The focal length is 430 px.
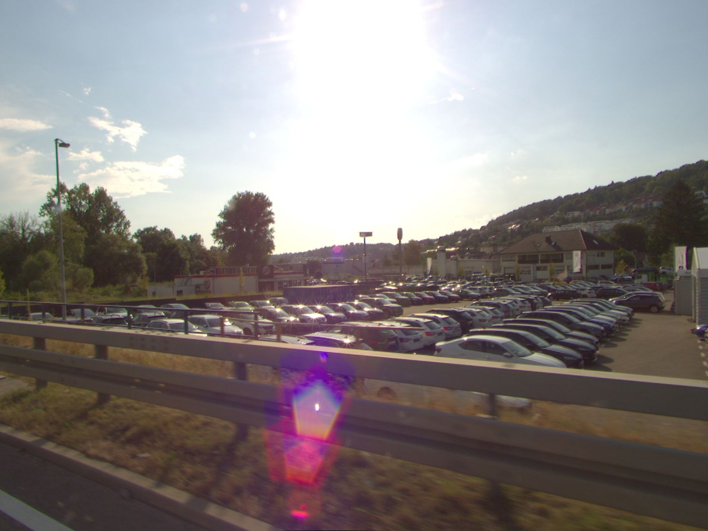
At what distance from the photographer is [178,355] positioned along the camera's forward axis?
12.2ft

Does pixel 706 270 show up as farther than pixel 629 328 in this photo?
No

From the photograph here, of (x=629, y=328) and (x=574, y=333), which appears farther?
(x=629, y=328)

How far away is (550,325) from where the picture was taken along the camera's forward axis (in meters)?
21.6

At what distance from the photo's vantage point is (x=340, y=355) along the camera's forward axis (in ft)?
51.1

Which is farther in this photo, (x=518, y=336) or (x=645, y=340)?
(x=645, y=340)

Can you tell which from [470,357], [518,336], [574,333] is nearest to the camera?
[470,357]

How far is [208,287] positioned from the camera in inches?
2926

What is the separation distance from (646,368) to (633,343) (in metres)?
7.35

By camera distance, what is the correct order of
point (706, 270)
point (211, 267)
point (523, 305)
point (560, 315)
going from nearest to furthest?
point (560, 315) < point (706, 270) < point (523, 305) < point (211, 267)

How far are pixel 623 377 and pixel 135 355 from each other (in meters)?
18.1

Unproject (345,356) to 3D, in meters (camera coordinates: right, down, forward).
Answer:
(-0.33, 3.13, 15.46)

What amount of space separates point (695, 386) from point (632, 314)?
22878mm

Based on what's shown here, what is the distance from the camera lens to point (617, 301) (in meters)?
45.4

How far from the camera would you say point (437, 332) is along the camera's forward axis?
22121 mm

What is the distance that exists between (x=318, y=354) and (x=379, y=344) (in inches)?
154

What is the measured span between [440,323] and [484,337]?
23.7ft

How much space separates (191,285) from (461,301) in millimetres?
44551

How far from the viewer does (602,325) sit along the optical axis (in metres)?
26.4

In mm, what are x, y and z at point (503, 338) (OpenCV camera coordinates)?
(5629, 2689, 16859)

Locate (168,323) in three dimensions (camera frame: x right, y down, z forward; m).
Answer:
(-9.66, 2.90, 21.98)

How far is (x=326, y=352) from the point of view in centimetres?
1608

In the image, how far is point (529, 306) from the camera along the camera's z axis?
117ft
